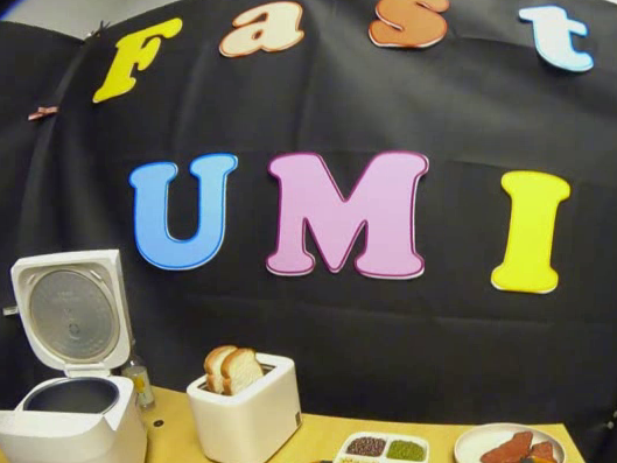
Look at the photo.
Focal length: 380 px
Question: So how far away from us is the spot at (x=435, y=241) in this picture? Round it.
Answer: about 30 in

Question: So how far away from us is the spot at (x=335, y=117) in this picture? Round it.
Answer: about 33 in

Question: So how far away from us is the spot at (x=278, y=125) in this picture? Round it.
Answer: about 35 in

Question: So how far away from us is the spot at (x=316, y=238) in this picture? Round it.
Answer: about 33 in

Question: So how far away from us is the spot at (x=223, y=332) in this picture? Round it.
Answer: about 35 in

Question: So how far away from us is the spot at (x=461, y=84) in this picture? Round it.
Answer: about 30 in

